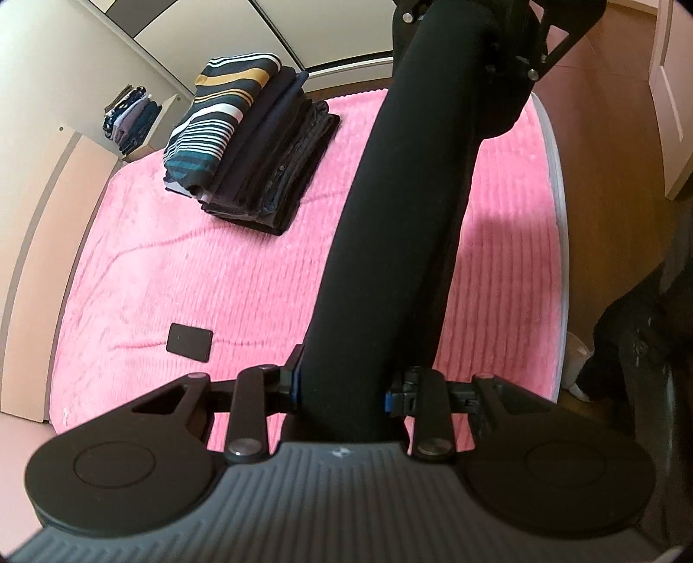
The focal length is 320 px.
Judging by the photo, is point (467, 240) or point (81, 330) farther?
point (81, 330)

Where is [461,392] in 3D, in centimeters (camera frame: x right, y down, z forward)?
(3.6, 3.2, 9.2)

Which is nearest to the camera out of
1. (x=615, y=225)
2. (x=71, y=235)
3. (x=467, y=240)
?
(x=467, y=240)

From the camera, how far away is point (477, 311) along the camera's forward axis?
0.470 meters

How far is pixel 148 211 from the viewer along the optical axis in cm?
100.3

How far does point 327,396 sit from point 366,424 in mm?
18

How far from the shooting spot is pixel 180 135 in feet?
1.782

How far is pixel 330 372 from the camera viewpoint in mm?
113

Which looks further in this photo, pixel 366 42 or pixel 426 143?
pixel 366 42

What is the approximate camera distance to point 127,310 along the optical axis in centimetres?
88.1

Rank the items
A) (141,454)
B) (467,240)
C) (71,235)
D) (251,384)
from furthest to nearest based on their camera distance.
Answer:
(71,235) → (467,240) → (251,384) → (141,454)

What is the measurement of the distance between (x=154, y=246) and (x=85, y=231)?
84.7 centimetres

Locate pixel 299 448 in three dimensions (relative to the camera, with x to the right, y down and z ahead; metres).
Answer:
(-0.010, 0.035, 0.063)

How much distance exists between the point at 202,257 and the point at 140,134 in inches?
48.53

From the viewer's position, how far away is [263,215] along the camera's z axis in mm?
661

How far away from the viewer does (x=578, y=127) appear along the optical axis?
1039 mm

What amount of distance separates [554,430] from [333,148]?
0.751 meters

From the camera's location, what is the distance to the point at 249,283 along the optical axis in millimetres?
685

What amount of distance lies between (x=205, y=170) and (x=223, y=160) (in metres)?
0.051

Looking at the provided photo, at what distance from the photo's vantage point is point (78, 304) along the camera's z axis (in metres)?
1.107

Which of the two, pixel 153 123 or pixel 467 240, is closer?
pixel 467 240

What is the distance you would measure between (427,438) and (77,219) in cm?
185.8

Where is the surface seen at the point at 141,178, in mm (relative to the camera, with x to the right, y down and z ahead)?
(-885, -479, 1143)
